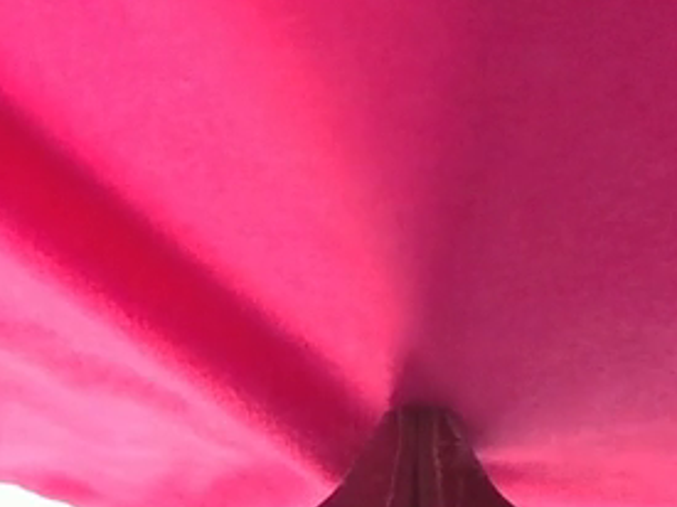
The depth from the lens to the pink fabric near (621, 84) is 9.4 centimeters.
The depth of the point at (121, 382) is 18.4 centimeters.
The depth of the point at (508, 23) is 9.4 centimeters.
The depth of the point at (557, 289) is 11.6 centimeters.
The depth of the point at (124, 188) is 13.7 centimeters.
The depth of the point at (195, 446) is 19.7 centimeters.
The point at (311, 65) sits 10.7 centimeters from the camera.
